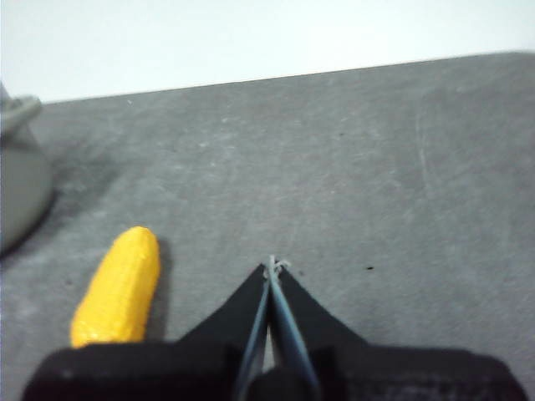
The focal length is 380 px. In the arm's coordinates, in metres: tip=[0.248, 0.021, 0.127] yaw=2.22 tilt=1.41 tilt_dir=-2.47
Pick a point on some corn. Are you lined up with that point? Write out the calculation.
Corn: pixel (121, 288)
Where the gripper would land, going straight down: below the image
Gap right in the image ~ -0.115 m
Gap up in the image ~ 0.090 m
Image right, in the arm's axes = (cos(yaw), sin(yaw)) = (cos(2.22), sin(2.22)) = (-0.605, 0.797)
Image up, in the arm's axes = (-sin(yaw), cos(yaw)) = (-0.797, -0.605)
Move = gap right * image right + gap up * image up = -0.115 * (-0.605, 0.797) + 0.090 * (-0.797, -0.605) = (-0.002, -0.146) m
Target = tip + move = (0.248, 0.021) + (-0.002, -0.146) = (0.246, -0.125) m
Length of the move = sqrt((-0.002)**2 + (-0.146)**2) = 0.146 m
Lined up (within 0.02 m)? 0.146 >= 0.02, so no
